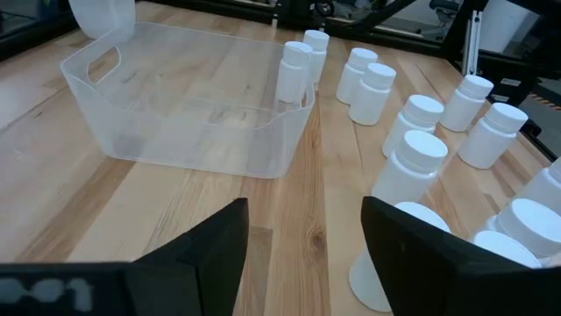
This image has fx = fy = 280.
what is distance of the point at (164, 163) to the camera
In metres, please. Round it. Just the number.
0.26

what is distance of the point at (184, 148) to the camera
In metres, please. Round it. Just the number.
0.24

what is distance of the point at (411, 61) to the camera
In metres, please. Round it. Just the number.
0.61

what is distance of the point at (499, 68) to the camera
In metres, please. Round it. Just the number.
0.68

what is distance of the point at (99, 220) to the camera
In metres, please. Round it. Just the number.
0.20

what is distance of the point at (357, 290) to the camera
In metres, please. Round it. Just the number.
0.19

